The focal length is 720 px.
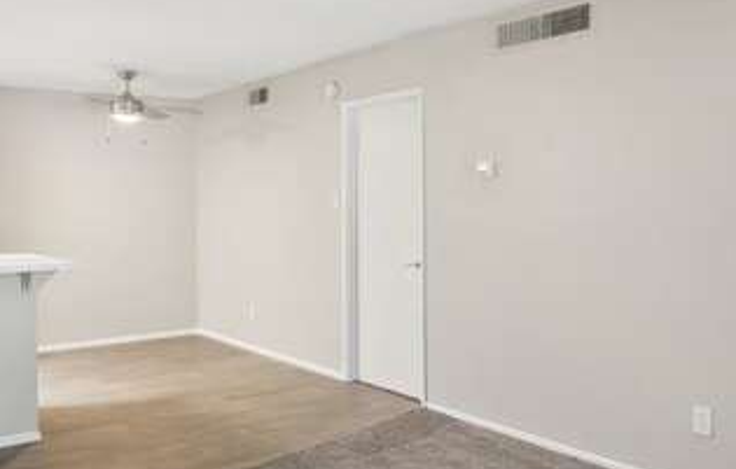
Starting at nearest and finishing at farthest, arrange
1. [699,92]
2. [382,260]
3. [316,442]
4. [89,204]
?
[699,92] → [316,442] → [382,260] → [89,204]

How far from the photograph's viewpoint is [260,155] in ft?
21.3

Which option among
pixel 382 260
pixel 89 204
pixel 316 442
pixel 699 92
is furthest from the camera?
pixel 89 204

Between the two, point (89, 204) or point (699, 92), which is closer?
point (699, 92)

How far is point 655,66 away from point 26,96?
531cm

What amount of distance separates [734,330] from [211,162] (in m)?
5.04

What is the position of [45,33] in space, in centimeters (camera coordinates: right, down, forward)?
(-212, -132, 441)

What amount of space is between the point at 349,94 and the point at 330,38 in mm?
615

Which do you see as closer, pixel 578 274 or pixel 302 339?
pixel 578 274

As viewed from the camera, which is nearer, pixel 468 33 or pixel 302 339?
pixel 468 33

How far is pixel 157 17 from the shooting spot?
4.18 meters

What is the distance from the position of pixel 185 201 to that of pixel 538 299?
432cm

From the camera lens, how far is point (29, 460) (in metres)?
3.72

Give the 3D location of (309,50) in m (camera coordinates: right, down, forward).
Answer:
(-0.46, -1.39, 5.31)

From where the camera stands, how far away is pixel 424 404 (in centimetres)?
499

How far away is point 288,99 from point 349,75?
82 cm

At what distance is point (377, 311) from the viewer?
17.9ft

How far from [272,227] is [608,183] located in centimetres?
326

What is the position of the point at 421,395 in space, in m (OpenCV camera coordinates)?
(0.33, 1.10, 5.02)

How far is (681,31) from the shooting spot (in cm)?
360

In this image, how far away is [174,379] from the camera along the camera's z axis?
18.2ft

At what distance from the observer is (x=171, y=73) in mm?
5927

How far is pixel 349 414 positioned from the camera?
15.7ft
